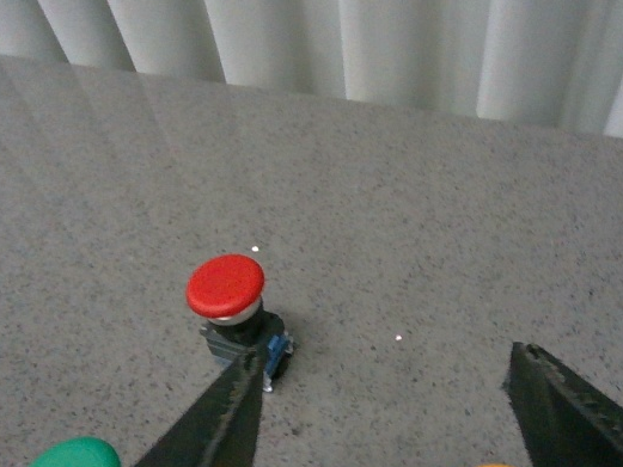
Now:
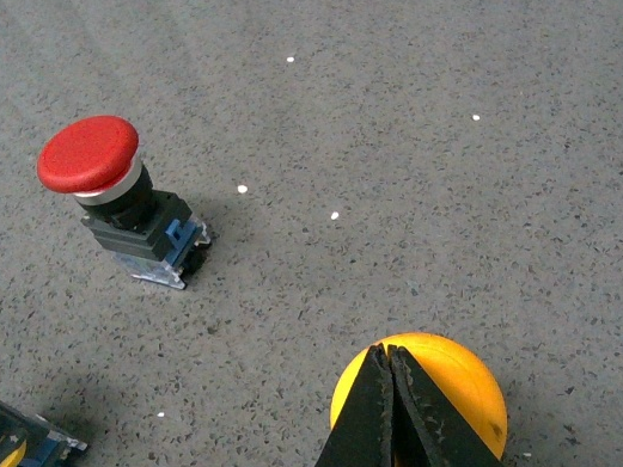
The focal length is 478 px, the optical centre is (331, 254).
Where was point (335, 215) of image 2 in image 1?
[398, 337]
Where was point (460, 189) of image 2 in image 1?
[503, 324]
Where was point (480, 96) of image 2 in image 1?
[517, 241]
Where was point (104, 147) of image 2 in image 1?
[240, 283]
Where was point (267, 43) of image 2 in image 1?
[334, 174]
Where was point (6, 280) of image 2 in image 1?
[113, 368]
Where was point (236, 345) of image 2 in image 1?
[317, 447]
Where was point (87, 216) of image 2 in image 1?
[205, 328]
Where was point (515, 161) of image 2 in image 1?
[549, 303]
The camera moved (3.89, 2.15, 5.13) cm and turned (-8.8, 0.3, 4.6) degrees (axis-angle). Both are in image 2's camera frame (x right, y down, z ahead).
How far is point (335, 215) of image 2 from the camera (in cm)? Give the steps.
In image 1: (398, 337)
Lens distortion: small
Corrected for the turn = (398, 337) rotated by (8.8, -0.3, -4.6) degrees = (398, 257)
Parallax in x = 398 − 335 = 63 px
Pixels from centre = 398 − 331 = 67 px
Depth = (focal length × move right − pixels from centre × move ahead) ÷ parallax = (478 × 3.89 − 67 × 5.13) ÷ 63 = (1859.42 − 343.71) ÷ 63 = 1515.71 ÷ 63 = 24.1 cm
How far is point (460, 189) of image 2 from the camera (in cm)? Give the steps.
In image 1: (503, 324)
Lens distortion: small
Corrected for the turn = (503, 324) rotated by (8.8, -0.3, -4.6) degrees = (501, 236)
Parallax in y = 236 − 189 = 47 px
Pixels from centre = 236 − 254 = -18 px
Depth = (focal length × move down − pixels from centre × move ahead) ÷ parallax = (478 × 2.15 − (-18) × 5.13) ÷ 47 = (1027.7 − (-92.34)) ÷ 47 = 1120.04 ÷ 47 = 23.8 cm
